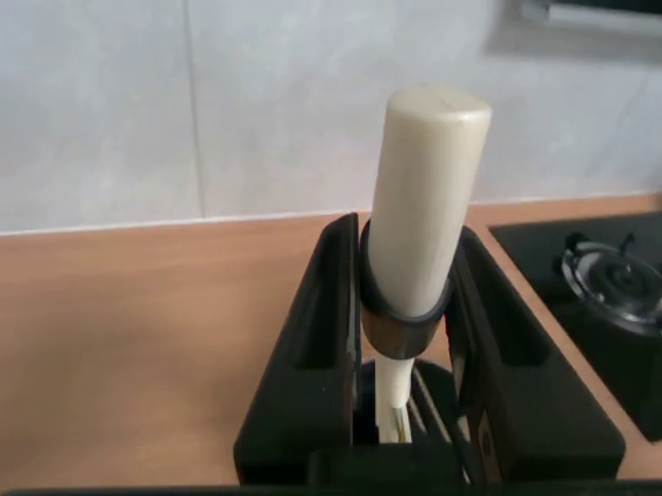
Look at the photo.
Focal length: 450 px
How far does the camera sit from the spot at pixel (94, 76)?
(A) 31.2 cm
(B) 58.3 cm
(B)

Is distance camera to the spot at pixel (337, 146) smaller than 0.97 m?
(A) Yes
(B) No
(A)

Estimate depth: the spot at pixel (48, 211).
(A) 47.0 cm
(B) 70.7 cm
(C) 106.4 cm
(B)

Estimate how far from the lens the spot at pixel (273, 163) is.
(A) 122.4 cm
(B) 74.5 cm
(B)

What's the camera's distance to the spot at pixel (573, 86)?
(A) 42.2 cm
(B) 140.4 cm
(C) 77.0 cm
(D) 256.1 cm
(C)

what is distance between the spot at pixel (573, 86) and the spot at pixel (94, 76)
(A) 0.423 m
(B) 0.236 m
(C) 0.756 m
(C)

